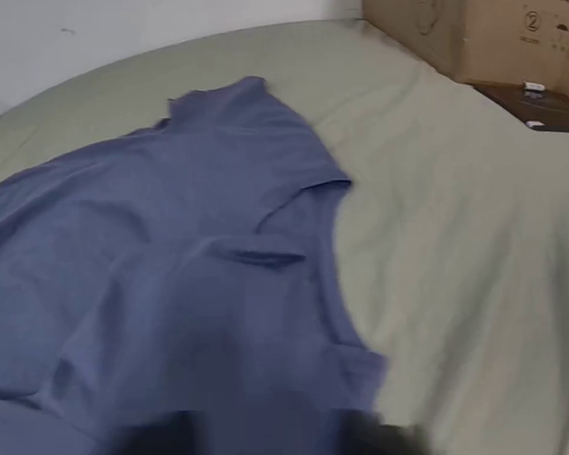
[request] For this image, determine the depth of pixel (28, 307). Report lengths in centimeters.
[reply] 25.6 centimeters
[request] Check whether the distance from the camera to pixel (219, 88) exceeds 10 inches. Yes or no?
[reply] yes
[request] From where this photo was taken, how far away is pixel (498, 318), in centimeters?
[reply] 21.1 centimeters
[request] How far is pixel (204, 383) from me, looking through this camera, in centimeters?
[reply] 19.4 centimeters
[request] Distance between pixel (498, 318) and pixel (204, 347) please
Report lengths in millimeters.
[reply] 213 millimeters
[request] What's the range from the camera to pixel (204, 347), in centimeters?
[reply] 21.1 centimeters
